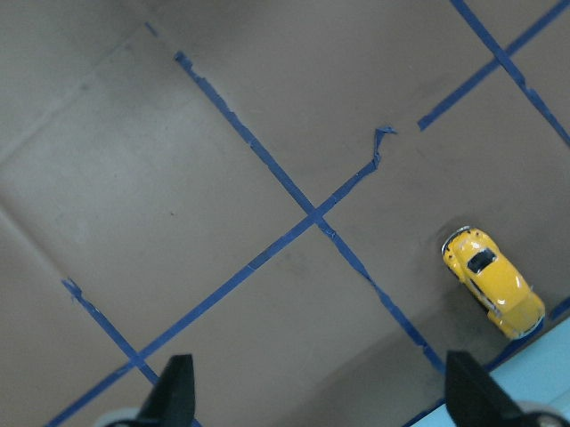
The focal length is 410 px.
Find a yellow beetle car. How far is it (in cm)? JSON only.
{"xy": [472, 255], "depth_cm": 38.8}
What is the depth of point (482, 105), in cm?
40.4
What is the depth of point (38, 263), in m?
0.427
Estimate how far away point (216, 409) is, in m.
0.438
